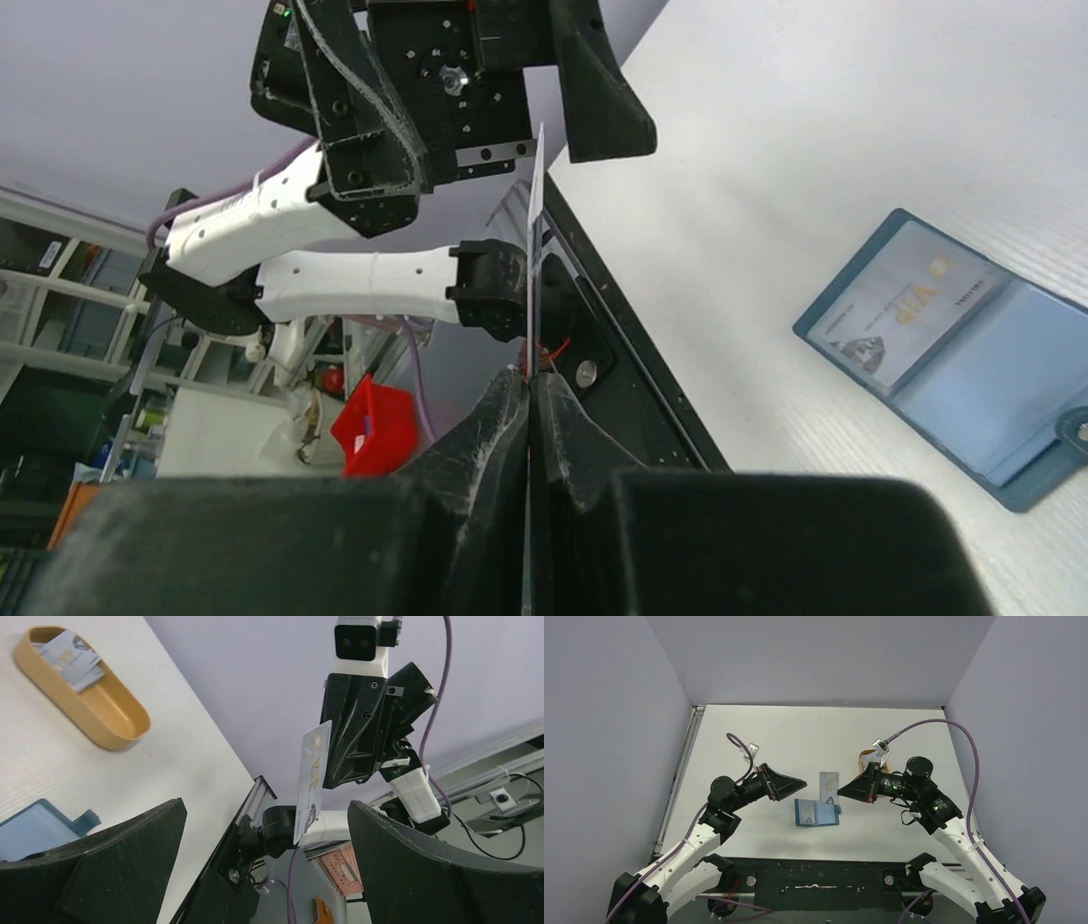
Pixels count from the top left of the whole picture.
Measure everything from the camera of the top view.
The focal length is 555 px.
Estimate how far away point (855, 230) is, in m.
0.399
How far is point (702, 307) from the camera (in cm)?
48.9
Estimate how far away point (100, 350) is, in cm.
275.9
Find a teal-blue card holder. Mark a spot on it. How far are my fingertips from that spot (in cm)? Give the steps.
Where the fingertips would meet: at (530, 373), depth: about 14.9 cm
Teal-blue card holder: at (957, 359), depth: about 31.7 cm
Ahead = object depth - fingertip depth = 31.7 - 14.9 = 16.8 cm
Right of the fingertips: about 24.5 cm
Down from the fingertips: about 1.3 cm
Straight-line distance = sqrt(ahead^2 + right^2 + down^2) = sqrt(16.8^2 + 24.5^2 + 1.3^2) = 29.7 cm
